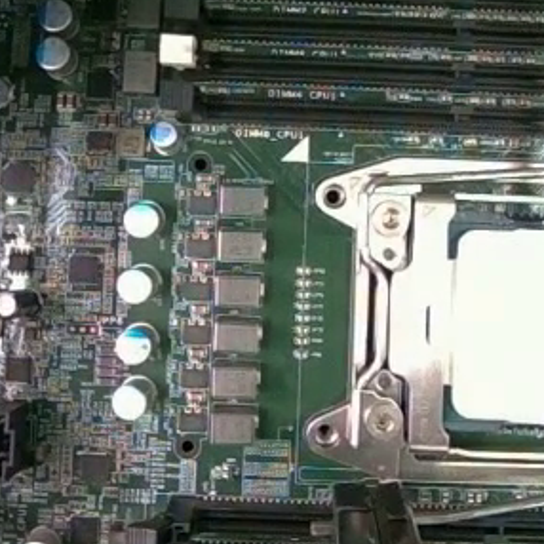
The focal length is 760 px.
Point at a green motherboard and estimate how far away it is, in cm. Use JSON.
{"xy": [10, 145], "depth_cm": 18.0}
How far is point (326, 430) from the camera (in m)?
0.18
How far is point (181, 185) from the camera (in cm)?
17.9
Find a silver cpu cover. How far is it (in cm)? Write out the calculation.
Location: (529, 307)
Edge pixels: (524, 485), (527, 164)
Size in pixels = sqrt((527 - 524)**2 + (485 - 164)**2) = 321 px
Real size ~ 7.5 cm
Distance = focal length * real size / size in pixels = 760 * 7.5 / 321 = 17.8 cm
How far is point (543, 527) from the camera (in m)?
0.17
